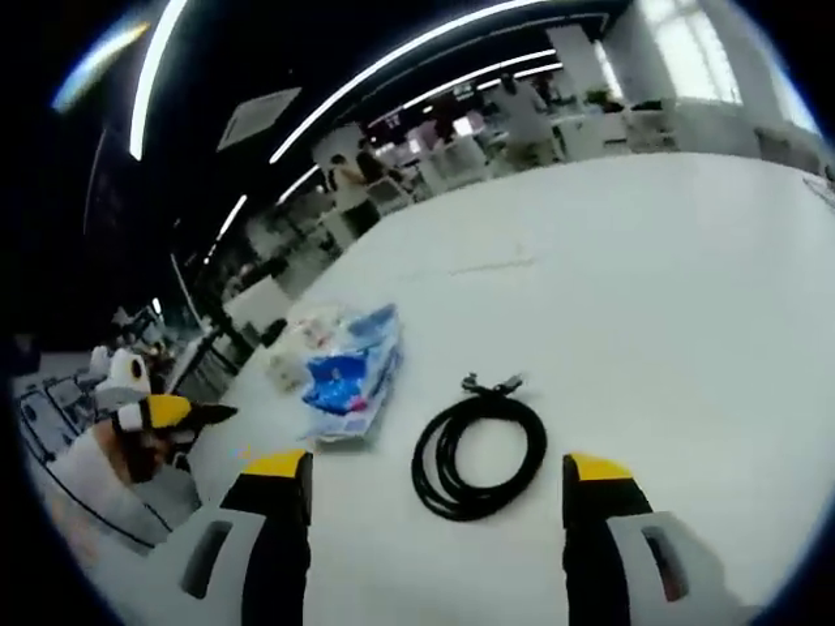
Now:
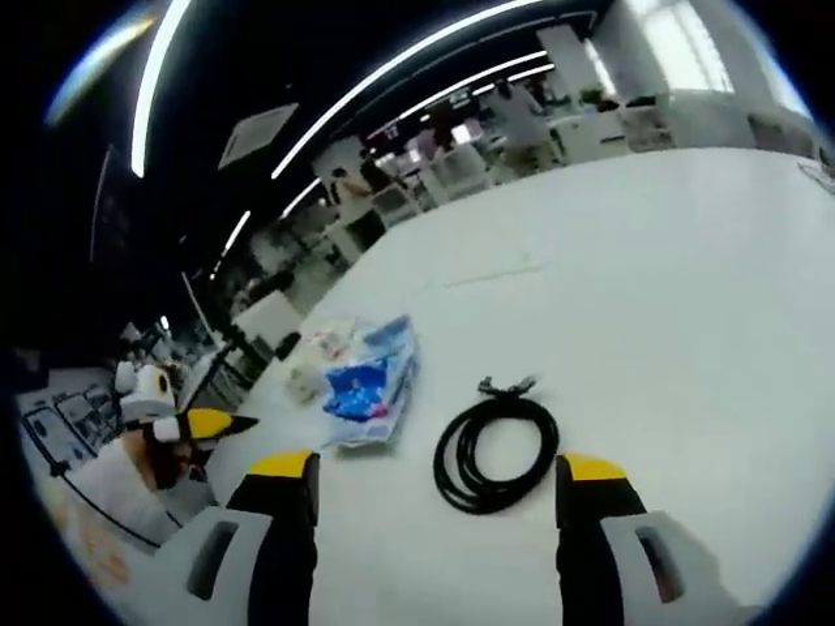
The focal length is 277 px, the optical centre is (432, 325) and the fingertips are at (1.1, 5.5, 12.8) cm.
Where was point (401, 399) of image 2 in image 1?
[382, 392]
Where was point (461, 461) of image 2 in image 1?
[440, 463]
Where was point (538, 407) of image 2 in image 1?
[524, 408]
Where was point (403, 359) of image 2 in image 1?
[386, 350]
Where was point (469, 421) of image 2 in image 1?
[450, 420]
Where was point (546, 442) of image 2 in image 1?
[532, 446]
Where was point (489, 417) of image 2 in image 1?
[472, 417]
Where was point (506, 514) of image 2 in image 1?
[488, 522]
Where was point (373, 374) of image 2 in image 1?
[354, 365]
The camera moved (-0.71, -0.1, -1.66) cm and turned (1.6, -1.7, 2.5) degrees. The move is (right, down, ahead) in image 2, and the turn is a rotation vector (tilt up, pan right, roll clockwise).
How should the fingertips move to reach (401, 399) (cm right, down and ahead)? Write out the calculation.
In image 1: (382, 392)
Lens distortion: small
Corrected for the turn = (382, 392) rotated by (-1.6, 1.7, -2.5) degrees = (393, 402)
Shift in x = 393 - 401 = -8 px, too small to triangulate
Estimated depth ~ 31.7 cm
Right of the camera ~ -3.7 cm
Down from the camera ~ 8.8 cm
Offset = (right, down, depth) - fingertips = (-3.7, 8.8, 31.7) - (1.1, 5.5, 12.8) = (-4.8, 3.3, 18.9) cm
Between the fingers? no
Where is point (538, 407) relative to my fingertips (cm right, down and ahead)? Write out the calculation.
In image 1: (524, 408)
Lens distortion: small
Corrected for the turn = (524, 408) rotated by (-1.6, 1.7, -2.5) degrees = (538, 413)
Shift in y = 413 - 407 = 6 px, too small to triangulate
Estimated depth ~ 21.3 cm
Right of the camera ~ 8.9 cm
Down from the camera ~ 6.9 cm
Offset = (right, down, depth) - fingertips = (8.9, 6.9, 21.3) - (1.1, 5.5, 12.8) = (7.8, 1.4, 8.5) cm
Between the fingers? no
